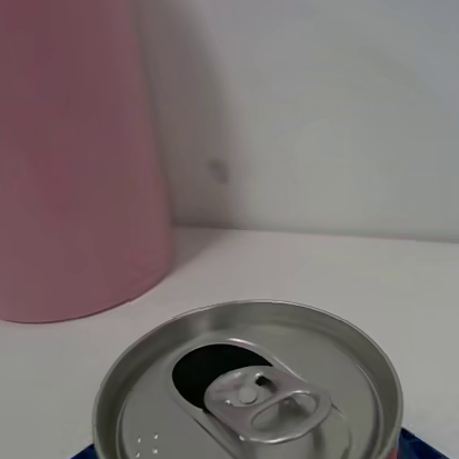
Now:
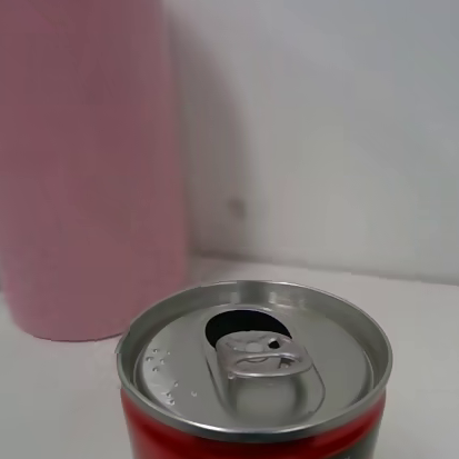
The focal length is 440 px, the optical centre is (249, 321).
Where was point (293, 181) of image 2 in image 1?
[277, 138]
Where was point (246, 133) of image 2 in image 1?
[223, 87]
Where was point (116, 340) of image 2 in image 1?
[95, 319]
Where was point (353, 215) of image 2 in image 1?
[344, 171]
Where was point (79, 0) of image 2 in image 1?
out of view
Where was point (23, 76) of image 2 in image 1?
out of view
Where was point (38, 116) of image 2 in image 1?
out of view
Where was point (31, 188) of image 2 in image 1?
out of view
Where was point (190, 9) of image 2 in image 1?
out of view
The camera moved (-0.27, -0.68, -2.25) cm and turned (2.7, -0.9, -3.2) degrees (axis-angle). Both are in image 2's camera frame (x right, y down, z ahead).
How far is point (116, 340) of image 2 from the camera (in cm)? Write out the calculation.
In image 1: (95, 319)
Lens distortion: small
Without the rotation = (95, 319) rotated by (-2.7, 0.9, 3.2) degrees = (102, 331)
Parallax in x = 102 − 116 = -14 px
Pixels from centre = 102 − 249 = -147 px
Depth = (focal length × move right − pixels from centre × move ahead) ÷ parallax = (440 × (-0.27) − (-147) × (-2.25)) ÷ (-14) = (-118.8 − 330.75) ÷ (-14) = -449.55 ÷ (-14) = 32.1 cm
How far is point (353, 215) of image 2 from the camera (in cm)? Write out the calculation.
In image 1: (344, 171)
Lens distortion: small
Without the rotation = (344, 171) rotated by (-2.7, 0.9, 3.2) degrees = (357, 199)
Parallax in y = 199 − 215 = -16 px
Pixels from centre = 199 − 321 = -122 px
Depth = (focal length × move down − pixels from centre × move ahead) ÷ parallax = (440 × (-0.68) − (-122) × (-2.25)) ÷ (-16) = (-299.2 − 274.5) ÷ (-16) = -573.7 ÷ (-16) = 35.9 cm
